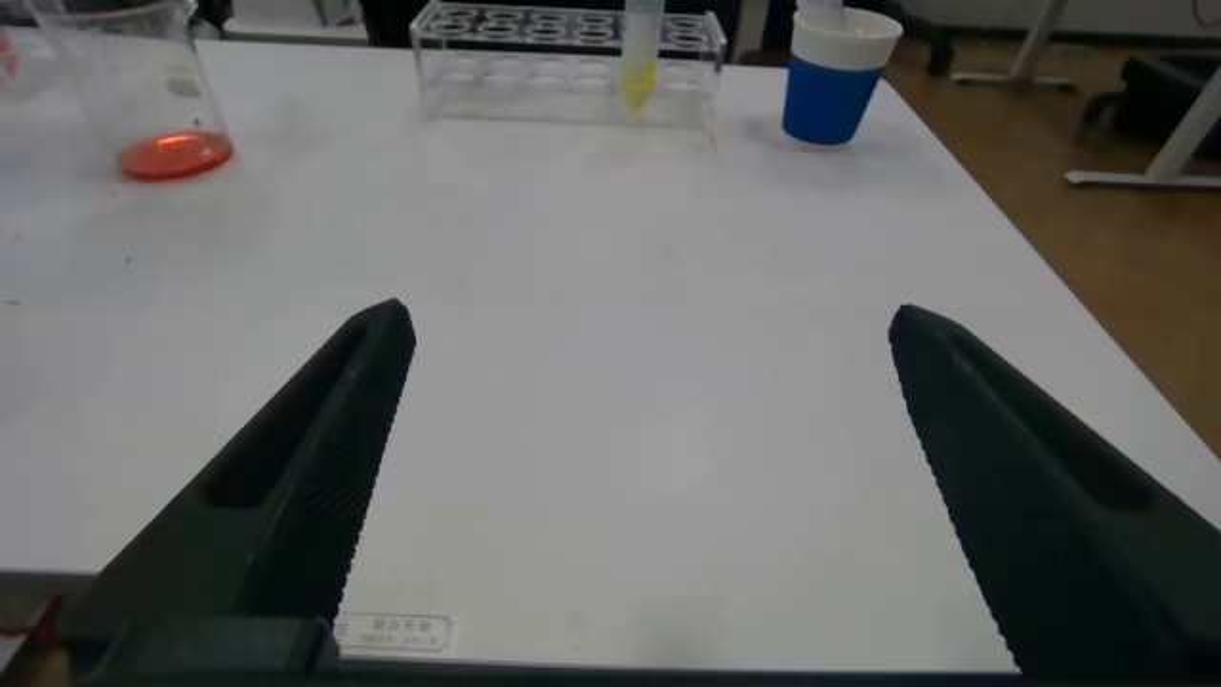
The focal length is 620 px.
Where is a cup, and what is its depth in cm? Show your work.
Position in the image: (842, 54)
Edges: (788, 71), (877, 81)
Size in the image = √((877 - 788)² + (81 - 71)²) = 90 px
Actual size ≈ 6.5 cm
Distance from the camera = focal length × actual size / size in the image = 620 × 6.5 / 90 = 44.8 cm
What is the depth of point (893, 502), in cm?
25.8
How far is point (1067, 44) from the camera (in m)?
3.151
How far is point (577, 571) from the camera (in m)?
0.231
